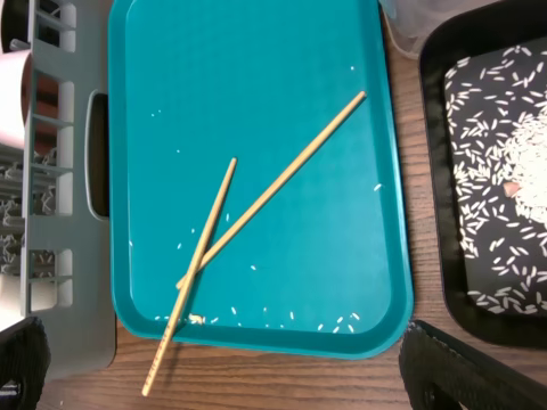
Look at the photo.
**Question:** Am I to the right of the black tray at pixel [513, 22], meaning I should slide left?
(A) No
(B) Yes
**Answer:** A

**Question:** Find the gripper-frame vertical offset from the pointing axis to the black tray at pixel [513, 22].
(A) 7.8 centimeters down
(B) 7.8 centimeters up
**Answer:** B

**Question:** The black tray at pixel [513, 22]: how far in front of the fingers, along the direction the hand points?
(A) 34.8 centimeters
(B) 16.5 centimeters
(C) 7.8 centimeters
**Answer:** B

